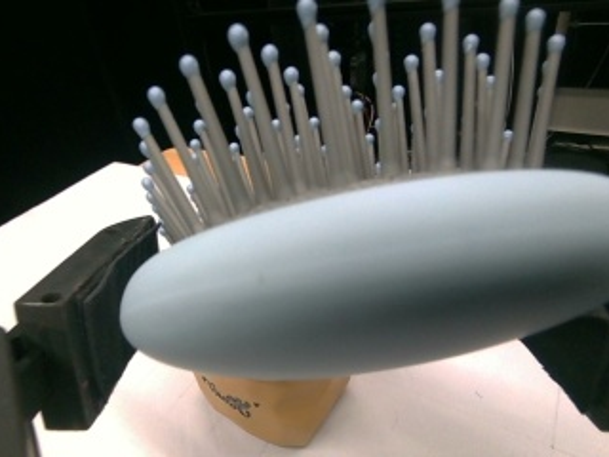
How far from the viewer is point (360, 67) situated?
1.825m

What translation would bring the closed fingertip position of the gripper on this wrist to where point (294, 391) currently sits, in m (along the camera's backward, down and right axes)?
(-0.066, 0.064, -0.010)

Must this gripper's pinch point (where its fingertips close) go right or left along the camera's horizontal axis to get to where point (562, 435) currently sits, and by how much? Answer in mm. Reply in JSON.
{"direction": "right", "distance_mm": 114}

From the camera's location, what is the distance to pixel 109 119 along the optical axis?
4.059ft

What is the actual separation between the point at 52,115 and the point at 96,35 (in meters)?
0.259

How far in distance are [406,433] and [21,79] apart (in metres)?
1.202

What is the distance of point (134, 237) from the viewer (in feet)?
0.284

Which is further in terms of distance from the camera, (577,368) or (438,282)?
(577,368)

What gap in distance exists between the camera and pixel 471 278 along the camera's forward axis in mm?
53

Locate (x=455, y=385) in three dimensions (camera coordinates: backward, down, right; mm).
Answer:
(-222, 84, 80)

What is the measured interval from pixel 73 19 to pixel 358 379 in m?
1.248

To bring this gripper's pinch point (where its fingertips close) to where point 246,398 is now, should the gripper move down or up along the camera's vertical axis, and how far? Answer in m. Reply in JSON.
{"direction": "down", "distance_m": 0.069}

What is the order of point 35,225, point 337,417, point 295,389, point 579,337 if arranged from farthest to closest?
1. point 35,225
2. point 337,417
3. point 295,389
4. point 579,337

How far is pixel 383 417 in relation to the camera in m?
0.212

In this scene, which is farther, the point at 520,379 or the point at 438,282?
the point at 520,379

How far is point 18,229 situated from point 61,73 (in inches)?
33.93

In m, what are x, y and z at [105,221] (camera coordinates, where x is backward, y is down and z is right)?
(-0.413, -0.007, -0.202)

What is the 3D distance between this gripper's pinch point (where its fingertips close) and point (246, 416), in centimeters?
11.9

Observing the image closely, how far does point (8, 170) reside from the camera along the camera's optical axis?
40.57 inches

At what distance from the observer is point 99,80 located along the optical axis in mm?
1184

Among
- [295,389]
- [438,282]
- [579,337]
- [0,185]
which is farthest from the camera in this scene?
[0,185]

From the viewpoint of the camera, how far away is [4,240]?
1.335 ft

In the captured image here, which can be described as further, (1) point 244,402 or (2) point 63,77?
(2) point 63,77

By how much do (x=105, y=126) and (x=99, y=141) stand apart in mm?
50

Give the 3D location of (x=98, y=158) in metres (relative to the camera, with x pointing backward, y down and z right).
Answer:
(-1.236, -0.211, -0.628)

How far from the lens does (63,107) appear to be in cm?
111.5

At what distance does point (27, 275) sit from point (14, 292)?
0.072ft
